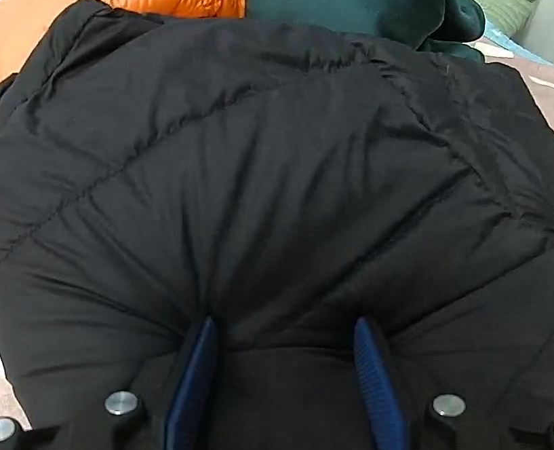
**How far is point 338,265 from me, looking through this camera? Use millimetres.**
around 123 mm

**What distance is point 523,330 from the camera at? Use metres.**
around 0.113 m

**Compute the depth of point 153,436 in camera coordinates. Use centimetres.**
around 7.0 cm

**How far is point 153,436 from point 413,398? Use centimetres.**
around 5.5 cm

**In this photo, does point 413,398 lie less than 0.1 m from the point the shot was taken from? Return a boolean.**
true

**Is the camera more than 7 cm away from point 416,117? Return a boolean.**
true

